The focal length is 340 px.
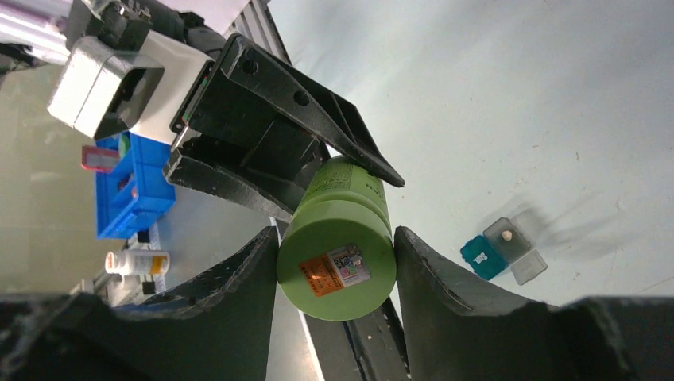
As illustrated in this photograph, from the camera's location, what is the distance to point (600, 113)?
1.024ft

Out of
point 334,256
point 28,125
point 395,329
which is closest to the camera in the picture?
point 334,256

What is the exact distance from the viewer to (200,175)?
202mm

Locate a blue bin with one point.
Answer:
(131,186)

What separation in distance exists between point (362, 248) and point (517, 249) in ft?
0.790

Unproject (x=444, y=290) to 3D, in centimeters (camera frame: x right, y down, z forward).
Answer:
(2.5, 2.3, 8.1)

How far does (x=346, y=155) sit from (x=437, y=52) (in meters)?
0.290

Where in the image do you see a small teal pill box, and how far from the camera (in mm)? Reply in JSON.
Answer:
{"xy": [485, 255], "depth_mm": 330}

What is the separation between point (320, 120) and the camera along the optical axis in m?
0.200

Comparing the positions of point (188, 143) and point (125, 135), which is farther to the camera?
point (125, 135)

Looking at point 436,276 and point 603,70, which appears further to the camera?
point 603,70

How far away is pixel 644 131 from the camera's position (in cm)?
29.2

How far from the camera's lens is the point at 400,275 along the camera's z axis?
13.3cm

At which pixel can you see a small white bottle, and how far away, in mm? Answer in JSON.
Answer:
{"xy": [139, 262], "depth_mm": 662}

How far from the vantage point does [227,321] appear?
7.8 cm

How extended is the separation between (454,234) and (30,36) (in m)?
0.462

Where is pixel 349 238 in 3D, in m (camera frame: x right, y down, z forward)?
(0.004, 0.018, 0.130)

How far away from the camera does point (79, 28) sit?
151 mm

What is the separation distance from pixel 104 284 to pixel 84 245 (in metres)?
0.947

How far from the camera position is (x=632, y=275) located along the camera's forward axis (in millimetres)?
281
